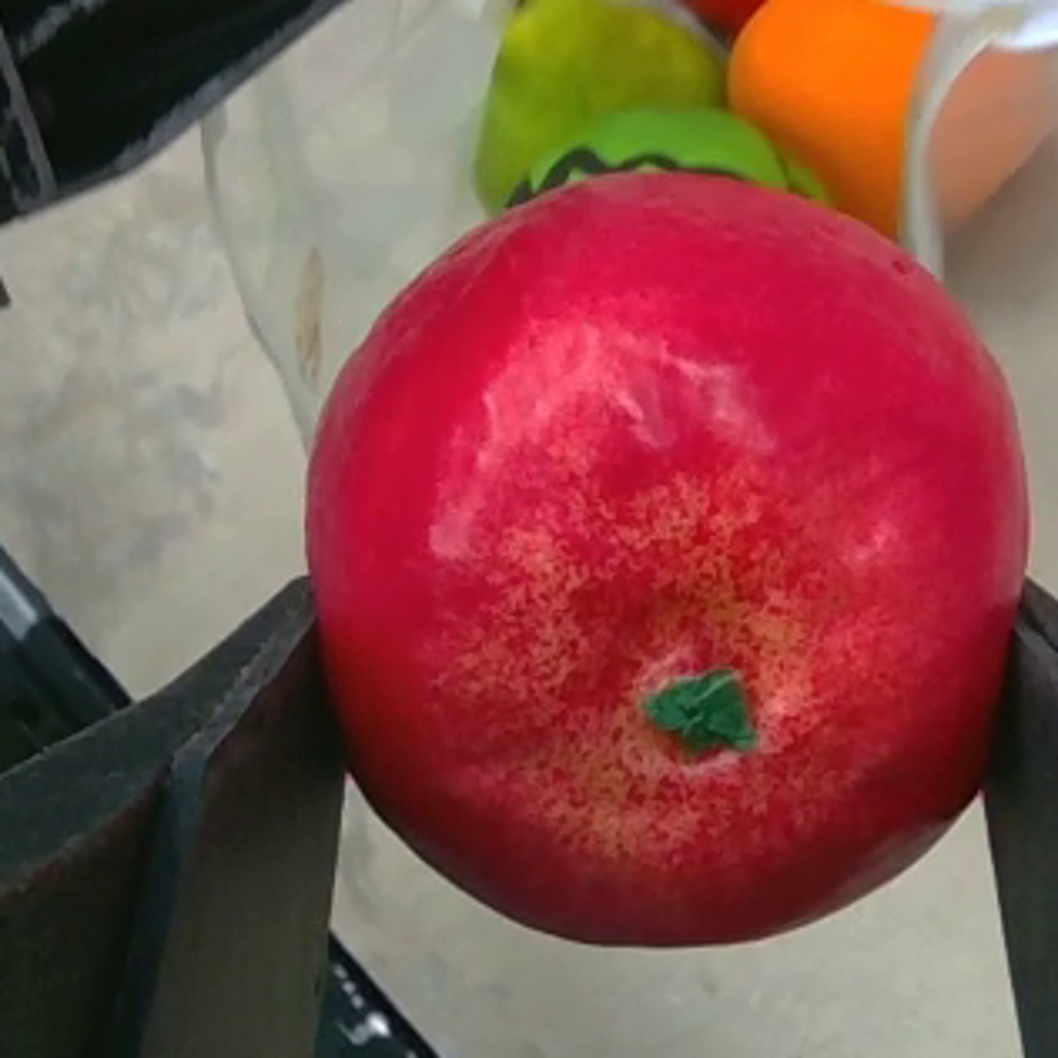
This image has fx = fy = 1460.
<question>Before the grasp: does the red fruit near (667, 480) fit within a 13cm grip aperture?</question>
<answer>Yep.</answer>
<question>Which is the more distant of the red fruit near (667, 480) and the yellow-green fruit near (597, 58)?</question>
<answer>That's the yellow-green fruit.</answer>
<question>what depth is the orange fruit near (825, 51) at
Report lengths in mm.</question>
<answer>Its depth is about 321mm.</answer>
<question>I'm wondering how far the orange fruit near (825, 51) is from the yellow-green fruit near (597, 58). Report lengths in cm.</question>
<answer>Straight line: 5cm.</answer>
